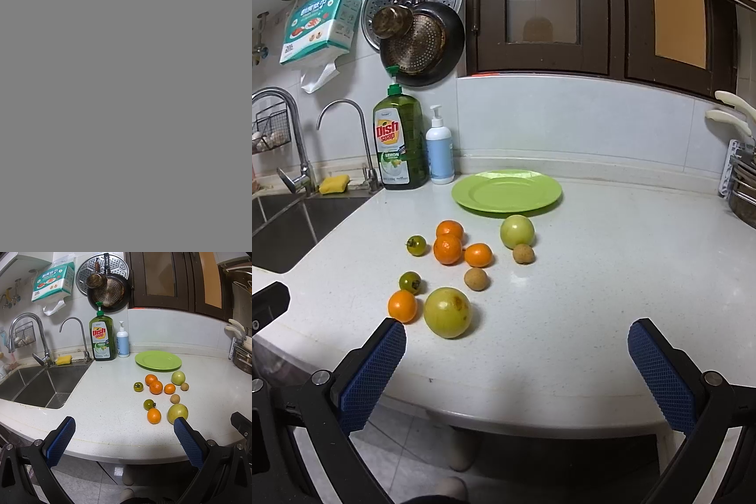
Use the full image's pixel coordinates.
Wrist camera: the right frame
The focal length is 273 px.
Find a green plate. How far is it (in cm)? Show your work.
Pixel: (507, 193)
Edges: (452, 196), (561, 188)
Size in the image = √((561 − 452)² + (196 − 188)²) = 109 px
Real size ≈ 22.0 cm
Depth = focal length × real size / size in the image = 273 × 22.0 / 109 = 55.1 cm
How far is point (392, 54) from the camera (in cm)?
49.6
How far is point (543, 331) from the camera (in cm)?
27.0
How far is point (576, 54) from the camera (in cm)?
55.7
